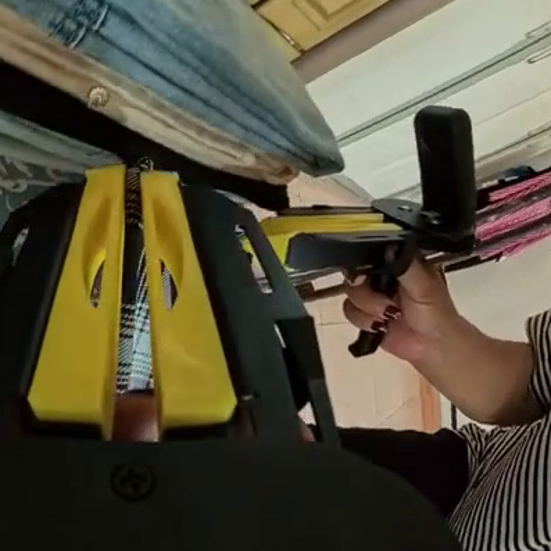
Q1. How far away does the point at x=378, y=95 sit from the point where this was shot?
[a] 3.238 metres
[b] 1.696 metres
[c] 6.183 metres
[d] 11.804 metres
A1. b

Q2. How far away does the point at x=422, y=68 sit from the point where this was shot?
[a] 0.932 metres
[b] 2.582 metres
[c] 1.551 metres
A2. c

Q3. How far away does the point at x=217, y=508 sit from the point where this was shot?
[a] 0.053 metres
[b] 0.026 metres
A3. a

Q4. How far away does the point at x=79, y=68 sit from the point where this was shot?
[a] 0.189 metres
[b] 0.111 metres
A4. a

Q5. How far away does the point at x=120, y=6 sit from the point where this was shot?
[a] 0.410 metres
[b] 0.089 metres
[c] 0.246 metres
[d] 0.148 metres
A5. d

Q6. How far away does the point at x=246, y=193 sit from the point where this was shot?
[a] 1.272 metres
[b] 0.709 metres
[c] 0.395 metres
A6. c

